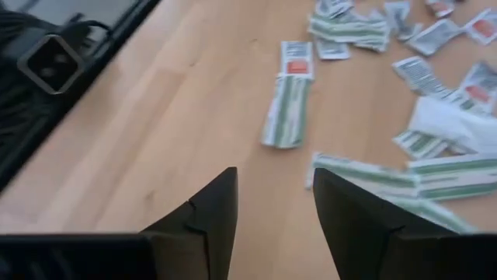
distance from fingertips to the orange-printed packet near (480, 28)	343 mm
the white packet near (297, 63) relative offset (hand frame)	right: 42 mm, up: 38 mm, forward: 187 mm
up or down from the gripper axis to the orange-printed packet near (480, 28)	up
